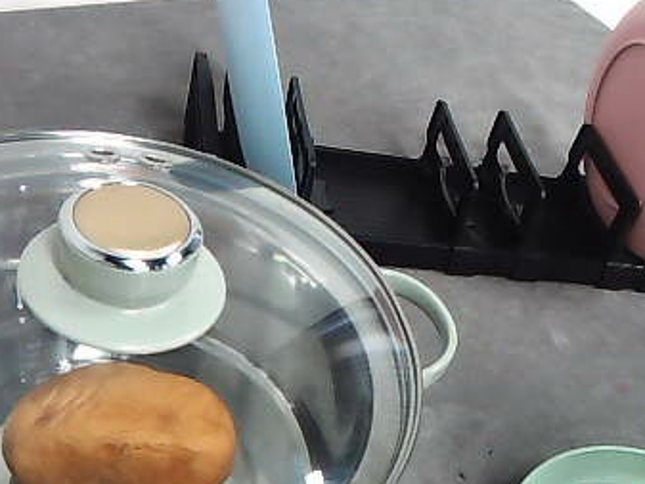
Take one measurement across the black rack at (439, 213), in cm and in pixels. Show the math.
Real size ~ 10.6 cm
Opposite edges: (496, 275), (518, 137)
Size in pixels = sqrt((518 - 496)**2 + (275 - 137)**2) = 140 px
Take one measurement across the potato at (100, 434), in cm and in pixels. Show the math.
Real size ~ 9.3 cm
Opposite edges: (7, 420), (234, 454)
Size in pixels = sqrt((234 - 7)**2 + (454 - 420)**2) = 230 px
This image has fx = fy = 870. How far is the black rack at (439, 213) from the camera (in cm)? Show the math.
Distance from the camera = focal length * real size / size in pixels = 870 * 10.6 / 140 = 65.9 cm
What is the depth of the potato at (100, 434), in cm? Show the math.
Distance from the camera = focal length * real size / size in pixels = 870 * 9.3 / 230 = 35.2 cm
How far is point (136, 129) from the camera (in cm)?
65.8
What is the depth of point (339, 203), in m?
0.657
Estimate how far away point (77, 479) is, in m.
0.355
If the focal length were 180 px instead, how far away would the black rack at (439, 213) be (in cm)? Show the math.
Distance from the camera = focal length * real size / size in pixels = 180 * 10.6 / 140 = 13.6 cm
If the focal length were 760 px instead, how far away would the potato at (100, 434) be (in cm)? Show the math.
Distance from the camera = focal length * real size / size in pixels = 760 * 9.3 / 230 = 30.7 cm
